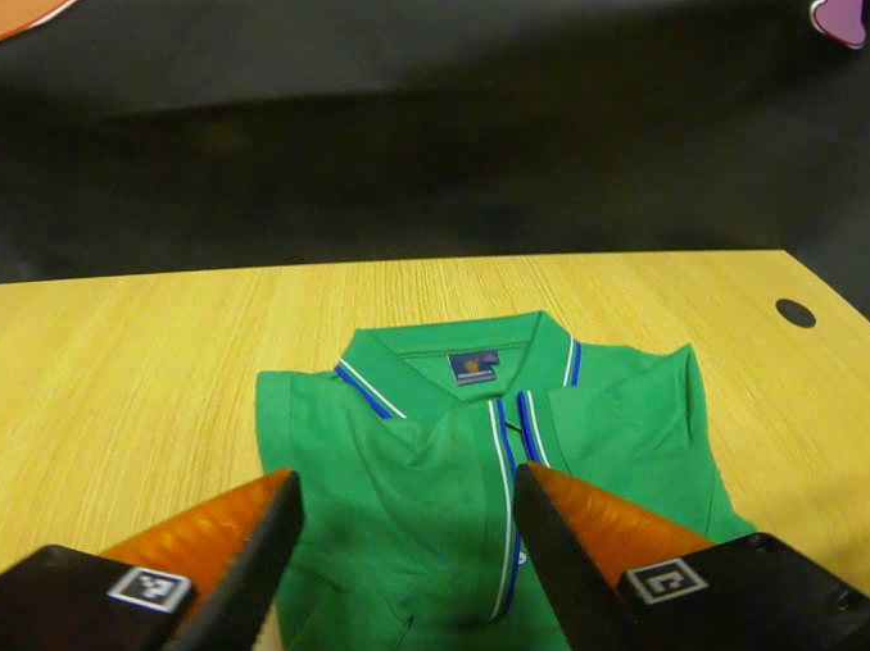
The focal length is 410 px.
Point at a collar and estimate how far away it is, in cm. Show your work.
Pixel: (402, 394)
Edges: (344, 378), (578, 355)
Apparent size = sqrt((578 - 344)**2 + (378 - 355)**2) = 235 px
Physical size ~ 14.7 cm
Distance from the camera = focal length * physical size / apparent size = 410 * 14.7 / 235 = 25.6 cm
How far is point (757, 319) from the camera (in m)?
0.28
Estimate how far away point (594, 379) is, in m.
0.22
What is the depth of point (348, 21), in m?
0.24
